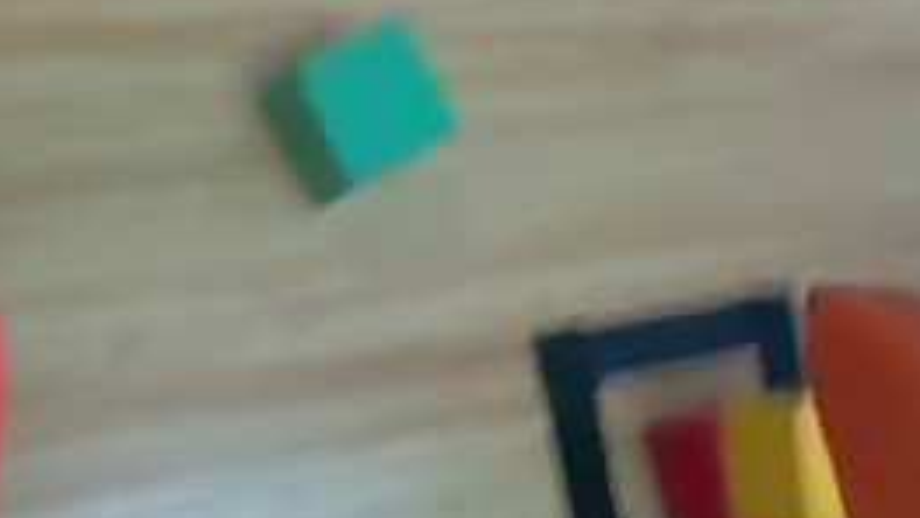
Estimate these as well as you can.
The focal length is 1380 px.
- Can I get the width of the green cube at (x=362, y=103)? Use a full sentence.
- The green cube at (x=362, y=103) has a width of 4.9 centimetres.
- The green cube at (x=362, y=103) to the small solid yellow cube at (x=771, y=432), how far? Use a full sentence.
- A string stretched from the green cube at (x=362, y=103) to the small solid yellow cube at (x=771, y=432) would measure 15.2 centimetres.
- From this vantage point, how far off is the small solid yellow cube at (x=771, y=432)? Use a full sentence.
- The small solid yellow cube at (x=771, y=432) is at a depth of 40.0 centimetres.
